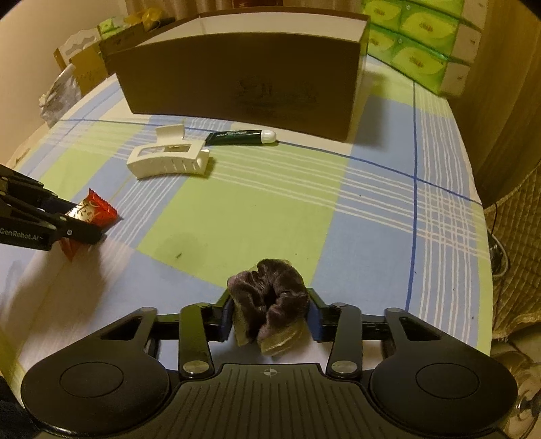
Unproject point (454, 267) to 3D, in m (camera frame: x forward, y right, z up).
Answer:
(0.170, 0.155, -0.028)

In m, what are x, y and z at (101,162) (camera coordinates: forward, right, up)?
(0.273, -0.223, 0.095)

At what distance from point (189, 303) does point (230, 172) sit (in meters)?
0.131

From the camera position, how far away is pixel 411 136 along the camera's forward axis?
0.861 ft

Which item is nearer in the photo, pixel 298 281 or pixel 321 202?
pixel 298 281

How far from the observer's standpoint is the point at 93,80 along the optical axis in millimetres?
853

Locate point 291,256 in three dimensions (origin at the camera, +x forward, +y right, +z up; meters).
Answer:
(0.187, 0.016, -0.016)

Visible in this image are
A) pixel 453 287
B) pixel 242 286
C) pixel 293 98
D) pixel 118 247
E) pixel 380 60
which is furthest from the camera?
pixel 380 60

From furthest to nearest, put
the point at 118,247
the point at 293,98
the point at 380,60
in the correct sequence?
the point at 380,60 → the point at 293,98 → the point at 118,247

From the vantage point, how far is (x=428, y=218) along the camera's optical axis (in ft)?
0.651

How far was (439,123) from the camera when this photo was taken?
11.06 inches

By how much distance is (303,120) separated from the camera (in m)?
0.251

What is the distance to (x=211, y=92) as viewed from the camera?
25.8 centimetres

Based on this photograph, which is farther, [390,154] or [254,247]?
[390,154]

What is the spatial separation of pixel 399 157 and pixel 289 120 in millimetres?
128

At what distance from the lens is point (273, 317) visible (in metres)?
0.110

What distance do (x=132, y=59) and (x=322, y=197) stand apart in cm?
29.9

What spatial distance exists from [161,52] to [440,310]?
378mm

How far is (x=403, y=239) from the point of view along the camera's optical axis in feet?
0.617

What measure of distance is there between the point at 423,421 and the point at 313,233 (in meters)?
0.167

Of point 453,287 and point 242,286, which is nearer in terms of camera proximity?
point 242,286

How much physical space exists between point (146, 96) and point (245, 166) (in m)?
0.205

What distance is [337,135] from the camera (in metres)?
0.251
